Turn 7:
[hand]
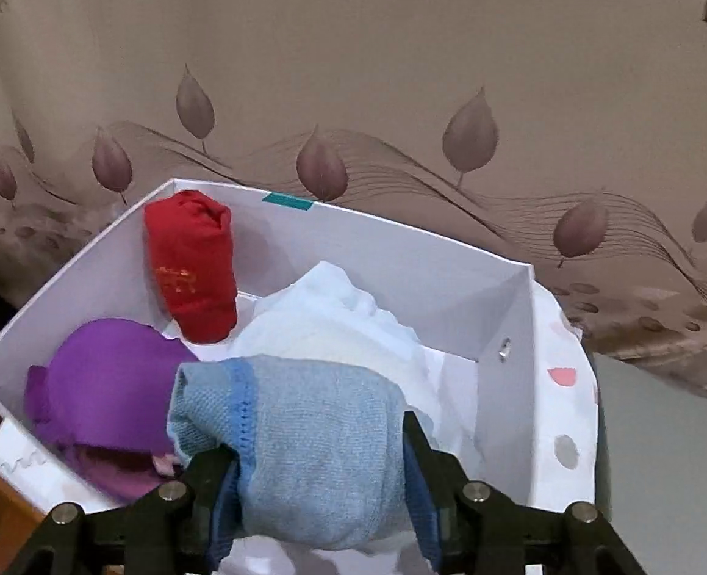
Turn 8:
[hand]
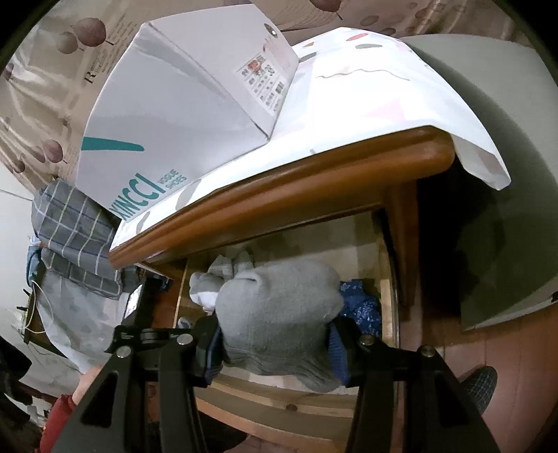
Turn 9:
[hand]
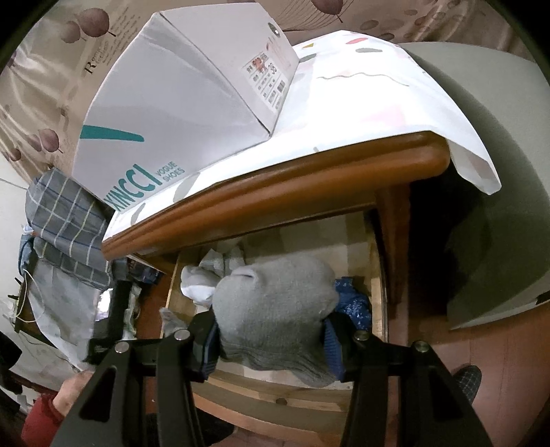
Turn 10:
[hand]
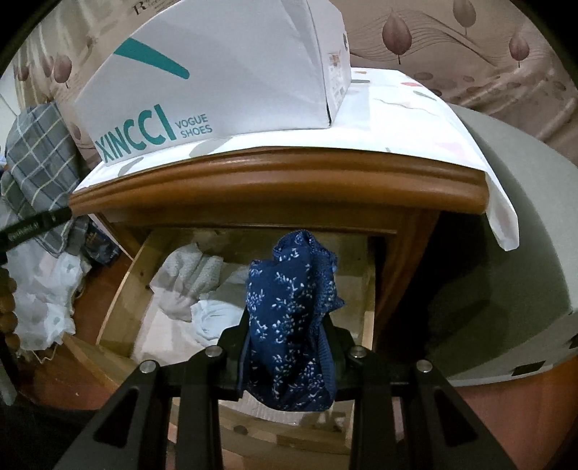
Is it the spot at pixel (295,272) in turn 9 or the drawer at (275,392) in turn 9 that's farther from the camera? The drawer at (275,392) in turn 9.
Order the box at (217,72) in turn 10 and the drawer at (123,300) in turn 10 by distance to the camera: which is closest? The box.
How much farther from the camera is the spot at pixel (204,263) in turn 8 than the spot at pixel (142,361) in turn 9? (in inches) 14.8 in.
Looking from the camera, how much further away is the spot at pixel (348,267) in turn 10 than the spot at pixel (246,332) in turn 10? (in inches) 8.5 in.
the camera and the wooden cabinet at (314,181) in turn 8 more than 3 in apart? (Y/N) Y.
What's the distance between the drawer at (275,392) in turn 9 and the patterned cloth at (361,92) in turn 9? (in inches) 11.7 in.
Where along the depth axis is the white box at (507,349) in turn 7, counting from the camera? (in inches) 9.5 in.
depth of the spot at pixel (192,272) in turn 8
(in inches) 16.1 in.
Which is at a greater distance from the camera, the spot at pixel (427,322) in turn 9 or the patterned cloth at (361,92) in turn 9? The spot at pixel (427,322) in turn 9.
